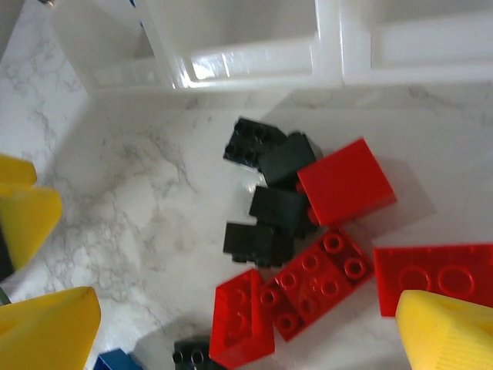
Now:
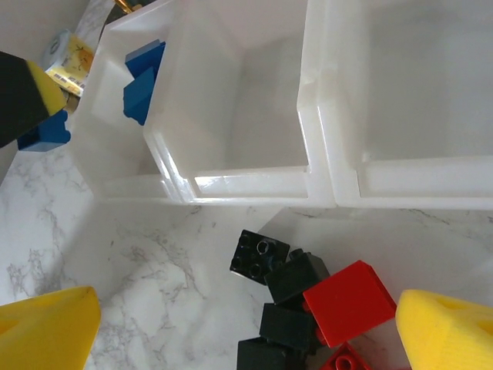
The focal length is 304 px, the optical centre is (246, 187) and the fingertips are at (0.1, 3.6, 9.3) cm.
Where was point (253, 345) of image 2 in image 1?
[242, 226]
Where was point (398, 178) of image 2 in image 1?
[417, 42]
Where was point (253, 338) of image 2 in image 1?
[242, 221]
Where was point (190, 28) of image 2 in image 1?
out of view
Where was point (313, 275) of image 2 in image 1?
[309, 154]
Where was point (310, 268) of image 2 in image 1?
[307, 147]
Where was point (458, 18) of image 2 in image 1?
out of view
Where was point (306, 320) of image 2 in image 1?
[298, 199]
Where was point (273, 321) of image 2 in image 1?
[264, 203]
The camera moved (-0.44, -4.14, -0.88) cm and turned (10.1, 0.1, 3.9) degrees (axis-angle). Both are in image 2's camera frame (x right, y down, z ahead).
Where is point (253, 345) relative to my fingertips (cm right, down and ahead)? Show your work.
Match in image 1: (242, 226)
Lens distortion: small
With the camera's turn undone = (242, 226) rotated by (-10.1, -0.1, -3.9) degrees = (246, 282)
Parallax in y = 282 − 345 = -63 px
Pixels from centre = 282 − 187 = 95 px
Depth = (focal length × move down − pixels from centre × move ahead) ÷ parallax = (304 × (-4.14) − 95 × (-0.88)) ÷ (-63) = (-1258.56 − (-83.6)) ÷ (-63) = -1174.96 ÷ (-63) = 18.7 cm
Right of the camera = (x − centre x) × depth ÷ focal length = (253 − 246) × 18.7 ÷ 304 = 0.4 cm
Down from the camera = (y − centre y) × depth ÷ focal length = (345 − 187) × 18.7 ÷ 304 = 9.7 cm
Offset = (right, down, depth) − fingertips = (0.4, 9.7, 18.7) − (0.1, 3.6, 9.3) = (0.3, 6.1, 9.4) cm
Between the fingers? no
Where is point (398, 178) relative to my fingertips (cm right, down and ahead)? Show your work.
Match in image 1: (417, 42)
Lens distortion: small
With the camera's turn undone = (417, 42) rotated by (-10.1, -0.1, -3.9) degrees = (397, 93)
Parallax in y = 93 − 178 = -85 px
Pixels from centre = 93 − 187 = -94 px
Depth = (focal length × move down − pixels from centre × move ahead) ÷ parallax = (304 × (-4.14) − (-94) × (-0.88)) ÷ (-85) = (-1258.56 − 82.72) ÷ (-85) = -1341.28 ÷ (-85) = 15.8 cm
Right of the camera = (x − centre x) × depth ÷ focal length = (398 − 246) × 15.8 ÷ 304 = 7.9 cm
Down from the camera = (y − centre y) × depth ÷ focal length = (178 − 187) × 15.8 ÷ 304 = -0.5 cm
Offset = (right, down, depth) − fingertips = (7.9, -0.5, 15.8) − (0.1, 3.6, 9.3) = (7.8, -4.1, 6.5) cm
Between the fingers? no
